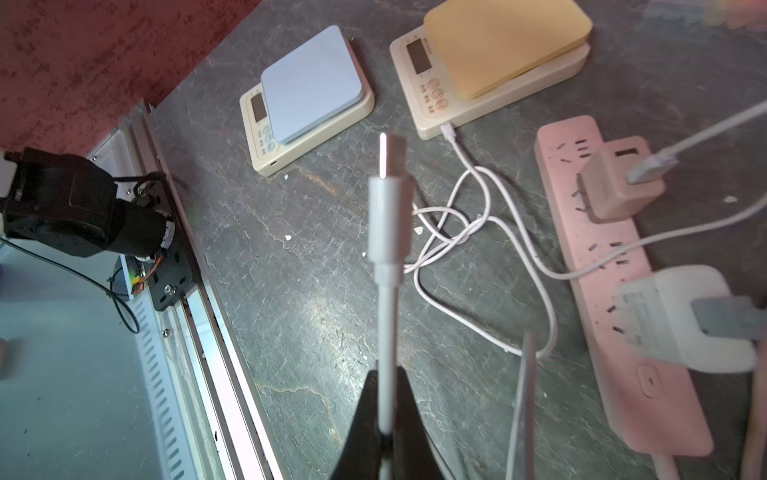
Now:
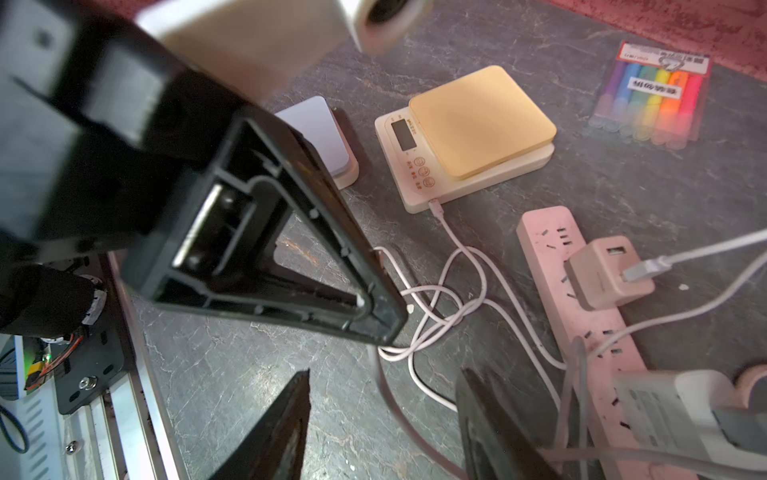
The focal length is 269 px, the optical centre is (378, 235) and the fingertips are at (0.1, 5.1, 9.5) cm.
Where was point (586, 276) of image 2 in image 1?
[594, 185]
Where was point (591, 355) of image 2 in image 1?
[591, 266]
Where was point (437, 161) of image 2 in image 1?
[452, 80]
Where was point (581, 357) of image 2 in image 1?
[579, 267]
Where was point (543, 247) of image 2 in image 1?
[557, 161]
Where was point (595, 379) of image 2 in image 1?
[592, 288]
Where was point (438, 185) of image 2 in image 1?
[452, 106]
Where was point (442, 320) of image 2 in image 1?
[448, 239]
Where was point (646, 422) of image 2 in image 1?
[634, 323]
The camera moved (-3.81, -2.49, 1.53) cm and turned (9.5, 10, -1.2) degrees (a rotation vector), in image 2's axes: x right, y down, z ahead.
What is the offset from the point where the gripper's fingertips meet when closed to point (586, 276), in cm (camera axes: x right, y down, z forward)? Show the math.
Match in image 1: (594, 185)
Lens distortion: small
Corrected for the turn = (594, 185) rotated by (-9.5, -10, 1.2) degrees = (524, 237)
Parallax in x = 524 - 586 = -62 px
Pixels from centre = 524 - 378 = 146 px
Depth = (focal length * move right - pixels from centre * move ahead) / parallax = (269 * (-3.81) - 146 * 1.53) / (-62) = (-1024.89 - 223.38) / (-62) = -1248.27 / (-62) = 20.1 cm
Right of the camera ~ 15.6 cm
Down from the camera ~ 2.9 cm
Offset = (right, down, depth) - fingertips = (15.6, 2.9, 20.1) - (0.1, 5.1, 9.5) = (15.5, -2.2, 10.6) cm
Is that point where the fingertips would close? no
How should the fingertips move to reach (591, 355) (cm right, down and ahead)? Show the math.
Match in image 1: (591, 266)
Lens distortion: small
Corrected for the turn = (591, 266) rotated by (-9.5, -10, 1.2) degrees = (527, 310)
Parallax in x = 527 - 591 = -64 px
Pixels from centre = 527 - 378 = 149 px
Depth = (focal length * move right - pixels from centre * move ahead) / parallax = (269 * (-3.81) - 149 * 1.53) / (-64) = (-1024.89 - 227.97) / (-64) = -1252.86 / (-64) = 19.6 cm
Right of the camera ~ 15.5 cm
Down from the camera ~ 8.1 cm
Offset = (right, down, depth) - fingertips = (15.5, 8.1, 19.6) - (0.1, 5.1, 9.5) = (15.4, 3.0, 10.1) cm
Is that point where the fingertips would close? no
